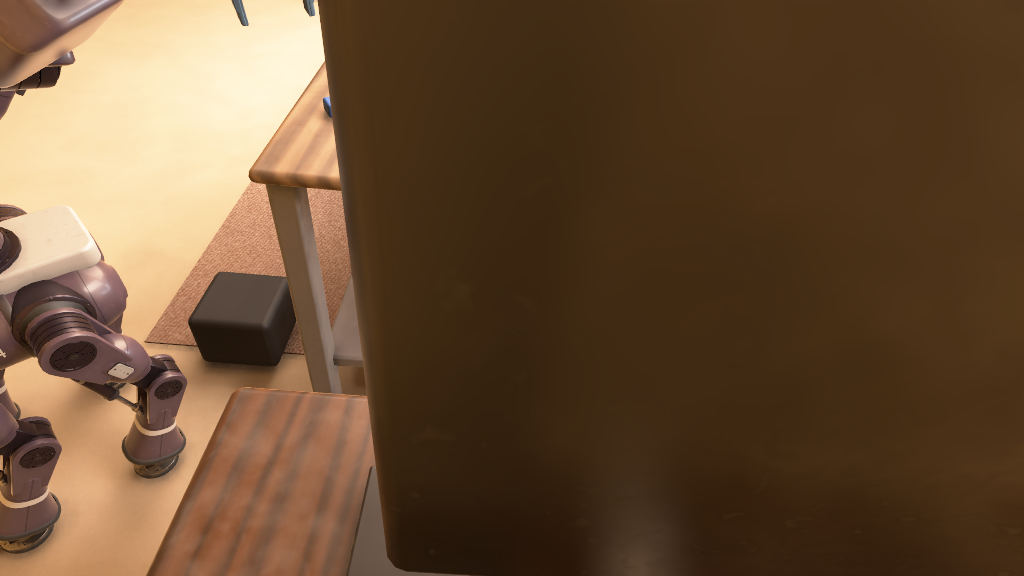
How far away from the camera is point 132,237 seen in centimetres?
201.7

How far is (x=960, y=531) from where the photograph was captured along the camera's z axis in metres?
0.50

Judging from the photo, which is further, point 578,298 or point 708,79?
point 578,298

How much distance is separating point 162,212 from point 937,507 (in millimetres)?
2402

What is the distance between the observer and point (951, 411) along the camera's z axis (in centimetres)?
38.2

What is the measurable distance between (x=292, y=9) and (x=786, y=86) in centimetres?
435.1

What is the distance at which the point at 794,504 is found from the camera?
0.47m

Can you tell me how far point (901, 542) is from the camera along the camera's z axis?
516 millimetres

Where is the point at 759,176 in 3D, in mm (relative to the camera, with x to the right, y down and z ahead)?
(115, -52, 263)

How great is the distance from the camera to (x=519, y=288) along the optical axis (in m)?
0.31

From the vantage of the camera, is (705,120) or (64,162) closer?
(705,120)

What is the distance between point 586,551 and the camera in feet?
1.78

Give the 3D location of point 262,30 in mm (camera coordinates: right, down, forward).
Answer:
(-1552, -1601, 3531)

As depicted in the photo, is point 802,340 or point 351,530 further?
point 351,530

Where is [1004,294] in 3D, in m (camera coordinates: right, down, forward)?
(0.268, 0.004, 0.309)

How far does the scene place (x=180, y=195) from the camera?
2.22m

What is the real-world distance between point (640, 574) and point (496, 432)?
288 mm

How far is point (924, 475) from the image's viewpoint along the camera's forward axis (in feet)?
1.44

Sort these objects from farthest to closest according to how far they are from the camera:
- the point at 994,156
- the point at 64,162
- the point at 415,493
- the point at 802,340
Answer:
the point at 64,162 → the point at 415,493 → the point at 802,340 → the point at 994,156

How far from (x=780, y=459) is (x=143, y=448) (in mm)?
1395

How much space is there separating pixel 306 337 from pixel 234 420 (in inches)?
19.85

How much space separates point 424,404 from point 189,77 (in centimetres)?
327.0

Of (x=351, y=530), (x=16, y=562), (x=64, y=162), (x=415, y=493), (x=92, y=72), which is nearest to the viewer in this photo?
(x=415, y=493)
